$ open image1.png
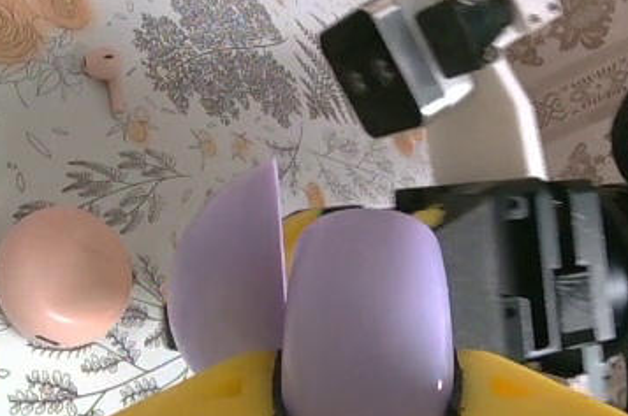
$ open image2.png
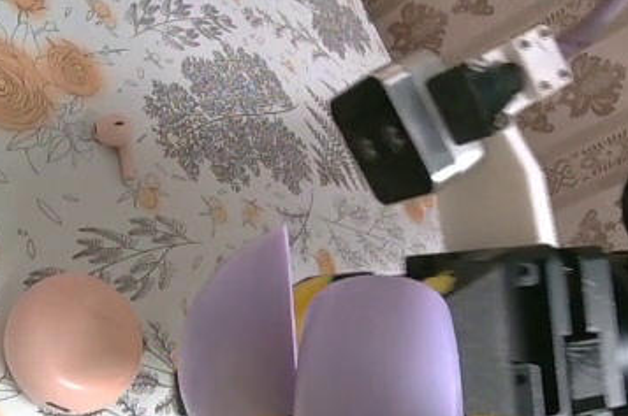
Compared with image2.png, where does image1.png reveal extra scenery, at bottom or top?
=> bottom
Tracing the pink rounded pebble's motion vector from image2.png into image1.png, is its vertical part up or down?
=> up
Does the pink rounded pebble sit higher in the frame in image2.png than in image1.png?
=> no
